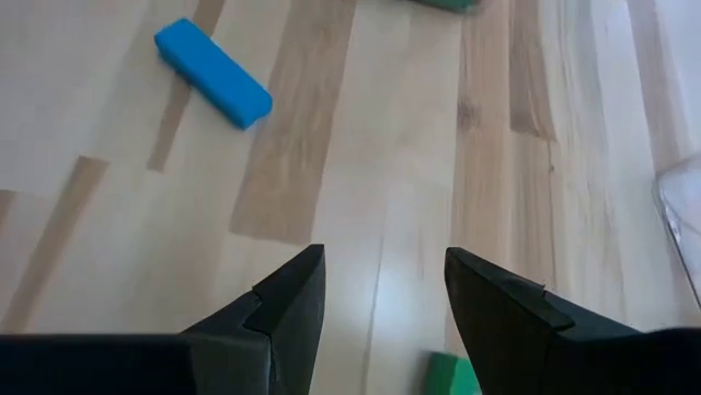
Query: Can you confirm the jaws are lined up with the green block at pixel column 451, row 379 to within 2 in?
Result: No
